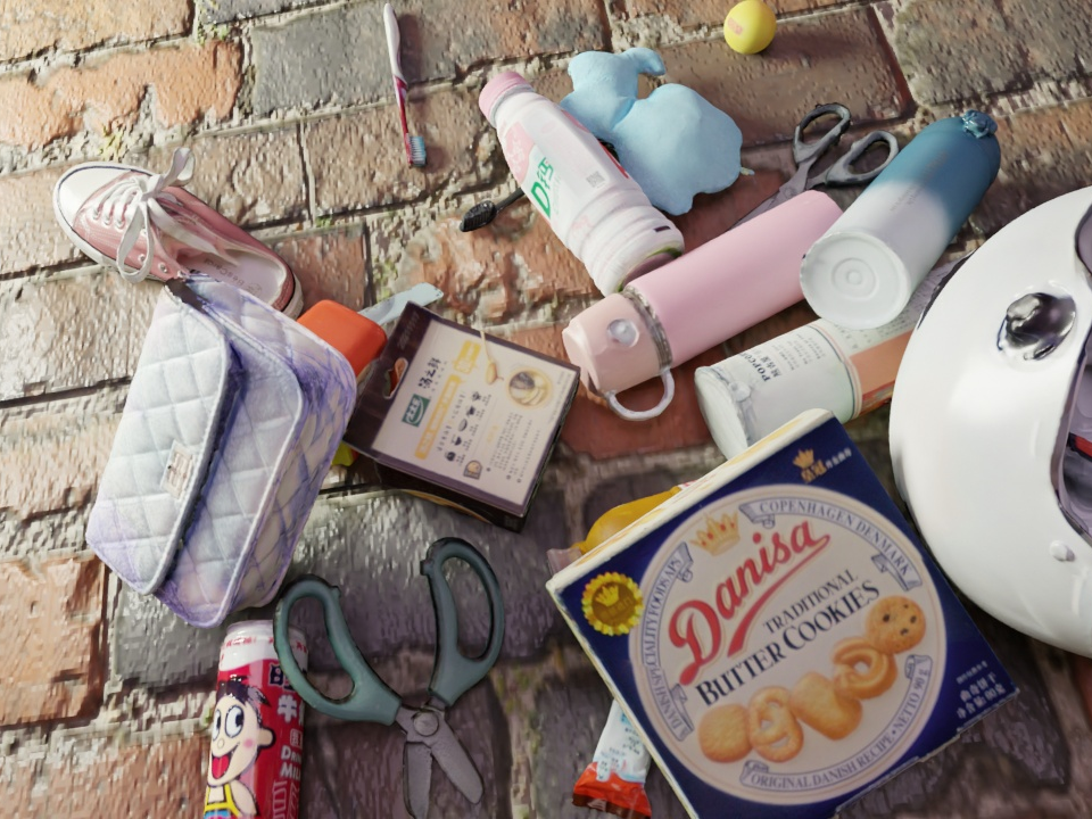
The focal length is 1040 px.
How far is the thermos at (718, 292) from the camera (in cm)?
70.4
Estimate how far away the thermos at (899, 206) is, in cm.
67.0
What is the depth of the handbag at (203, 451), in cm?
64.2
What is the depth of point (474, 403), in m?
0.662
